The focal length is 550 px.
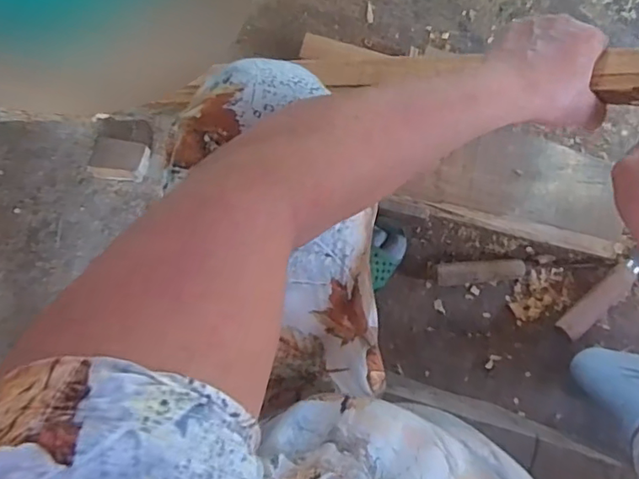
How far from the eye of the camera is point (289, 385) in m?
0.385

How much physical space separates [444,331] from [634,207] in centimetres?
40.0

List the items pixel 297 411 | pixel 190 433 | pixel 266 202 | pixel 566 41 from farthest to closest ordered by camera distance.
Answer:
pixel 566 41
pixel 297 411
pixel 266 202
pixel 190 433

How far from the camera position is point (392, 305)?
28.71 inches

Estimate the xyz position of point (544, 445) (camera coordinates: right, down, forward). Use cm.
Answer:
(23.3, 20.9, 58.0)

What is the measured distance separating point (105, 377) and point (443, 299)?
23.39 inches

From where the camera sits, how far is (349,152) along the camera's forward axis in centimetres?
27.5

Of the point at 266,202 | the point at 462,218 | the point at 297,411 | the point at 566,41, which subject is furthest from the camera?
the point at 462,218

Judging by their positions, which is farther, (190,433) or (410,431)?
(410,431)

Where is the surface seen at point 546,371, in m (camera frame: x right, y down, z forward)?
(0.293, 0.166, 0.710)

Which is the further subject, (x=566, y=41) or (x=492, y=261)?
(x=492, y=261)

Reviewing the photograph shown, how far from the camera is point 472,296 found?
2.381ft

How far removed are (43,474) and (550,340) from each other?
2.221 feet

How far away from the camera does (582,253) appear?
0.727 m

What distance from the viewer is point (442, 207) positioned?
2.296ft

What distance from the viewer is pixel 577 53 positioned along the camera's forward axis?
372mm

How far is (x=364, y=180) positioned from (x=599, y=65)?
0.817ft

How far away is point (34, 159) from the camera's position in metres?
0.758

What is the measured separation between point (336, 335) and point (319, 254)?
0.221 feet

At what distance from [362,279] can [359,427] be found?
144 millimetres

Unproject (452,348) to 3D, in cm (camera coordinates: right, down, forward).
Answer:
(17.5, 13.8, 72.5)

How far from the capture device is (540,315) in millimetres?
718

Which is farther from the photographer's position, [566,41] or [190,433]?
[566,41]
